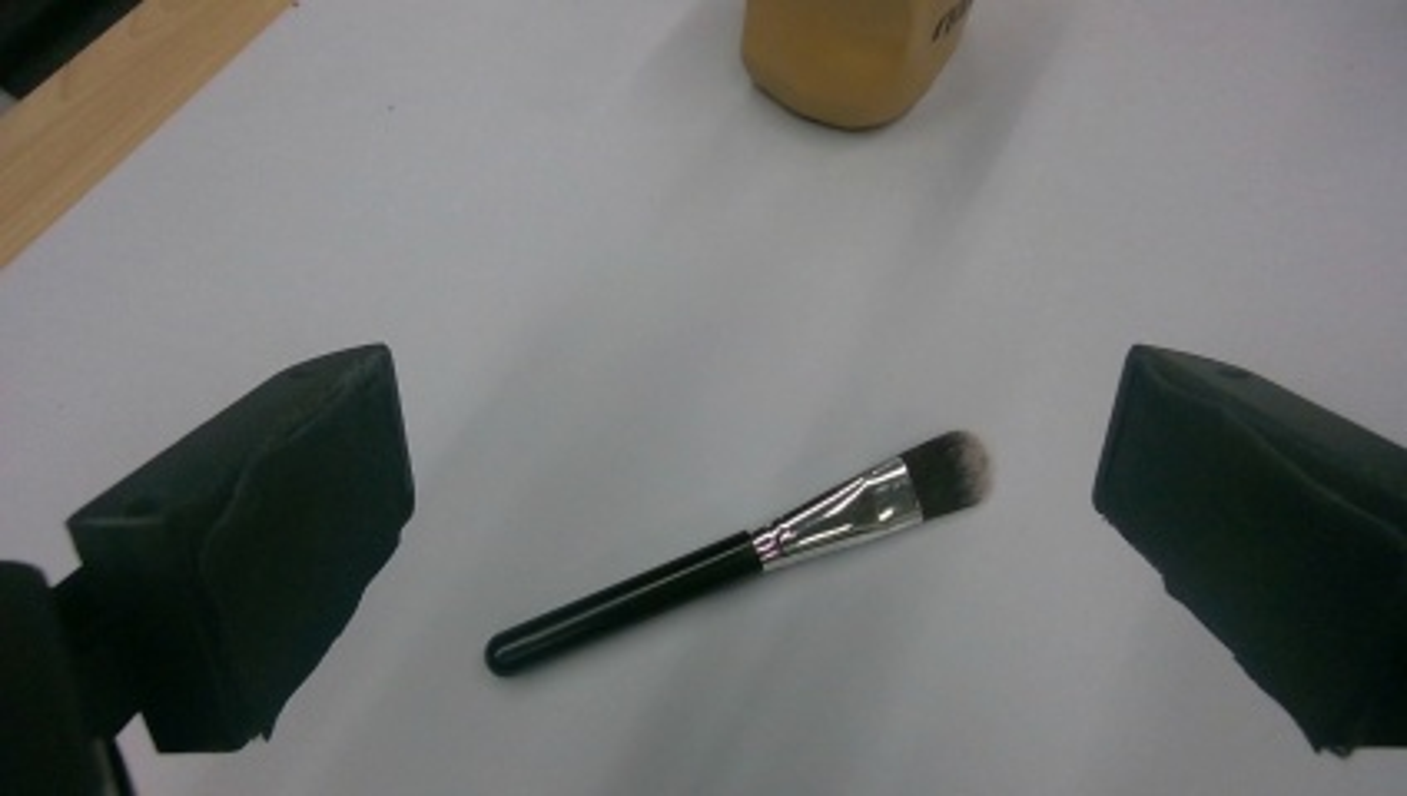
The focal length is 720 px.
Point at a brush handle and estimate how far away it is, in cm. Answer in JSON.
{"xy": [725, 562], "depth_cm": 18.9}
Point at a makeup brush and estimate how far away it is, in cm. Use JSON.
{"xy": [930, 482], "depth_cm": 19.5}
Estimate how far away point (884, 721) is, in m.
0.182
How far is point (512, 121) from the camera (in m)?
0.268
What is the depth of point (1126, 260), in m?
0.227
